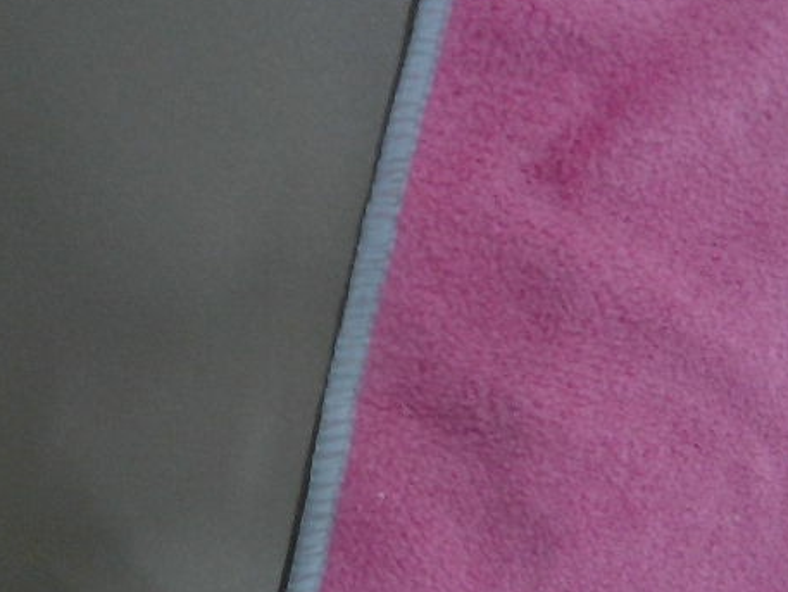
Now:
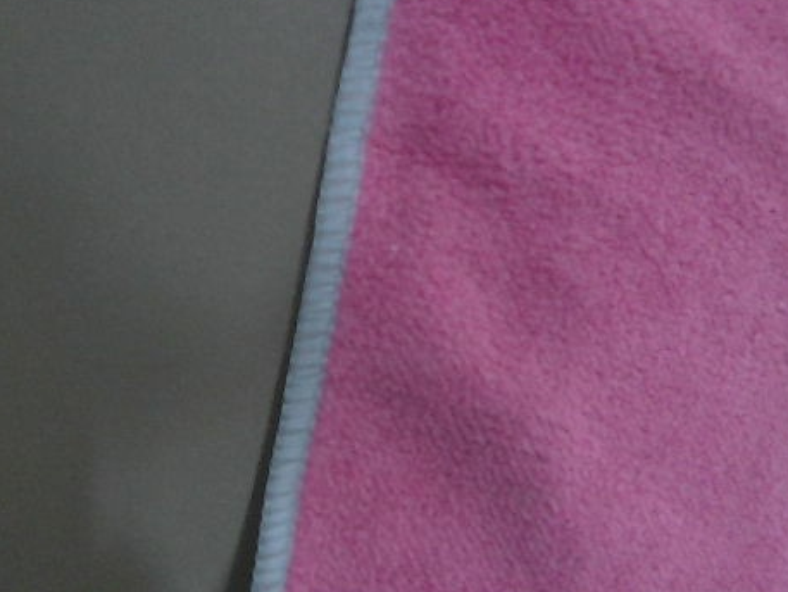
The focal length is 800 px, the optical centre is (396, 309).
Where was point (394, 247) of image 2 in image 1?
[380, 494]
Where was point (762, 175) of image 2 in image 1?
[718, 404]
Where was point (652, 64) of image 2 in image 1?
[617, 316]
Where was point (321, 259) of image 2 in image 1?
[315, 509]
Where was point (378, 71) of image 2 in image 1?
[369, 339]
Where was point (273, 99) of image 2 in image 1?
[274, 369]
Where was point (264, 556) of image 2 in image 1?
out of view
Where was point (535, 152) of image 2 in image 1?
[509, 402]
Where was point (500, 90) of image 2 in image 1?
[479, 349]
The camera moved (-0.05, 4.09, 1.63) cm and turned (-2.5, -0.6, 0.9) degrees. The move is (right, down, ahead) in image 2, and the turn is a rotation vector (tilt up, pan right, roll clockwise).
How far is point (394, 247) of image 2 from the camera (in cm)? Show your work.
In image 1: (380, 494)
Lens distortion: small
With the camera's turn undone = (380, 494) rotated by (2.5, 0.6, -0.9) degrees = (391, 458)
Disparity in y = 458 - 247 = 211 px
Pixels from centre = 458 - 309 = 149 px
Depth = (focal length * move down - pixels from centre * move ahead) / disparity = (800 * 4.09 - 149 * 1.63) / 211 = (3272 - 242.87) / 211 = 3029.13 / 211 = 14.4 cm
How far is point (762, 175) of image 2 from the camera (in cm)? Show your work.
In image 1: (718, 404)
Lens distortion: small
With the camera's turn undone = (718, 404) rotated by (2.5, 0.6, -0.9) degrees = (728, 364)
Disparity in y = 364 - 175 = 189 px
Pixels from centre = 364 - 309 = 55 px
Depth = (focal length * move down - pixels from centre * move ahead) / disparity = (800 * 4.09 - 55 * 1.63) / 189 = (3272 - 89.65) / 189 = 3182.35 / 189 = 16.8 cm
